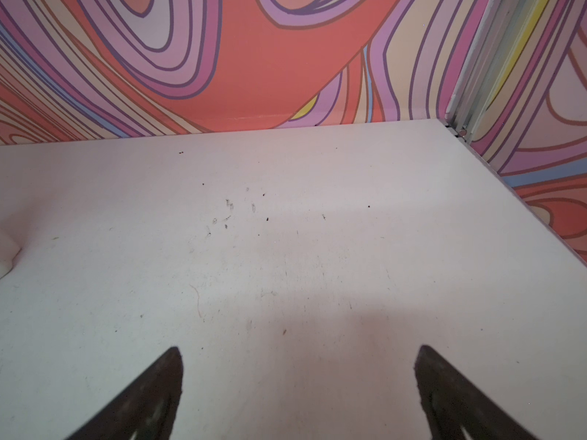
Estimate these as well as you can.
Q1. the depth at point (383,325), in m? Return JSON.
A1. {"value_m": 0.175}

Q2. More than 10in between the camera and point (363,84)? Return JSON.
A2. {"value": true}

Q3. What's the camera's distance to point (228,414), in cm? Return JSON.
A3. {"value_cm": 14.6}

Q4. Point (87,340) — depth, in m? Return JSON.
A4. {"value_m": 0.179}

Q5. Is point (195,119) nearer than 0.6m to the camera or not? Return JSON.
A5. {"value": true}

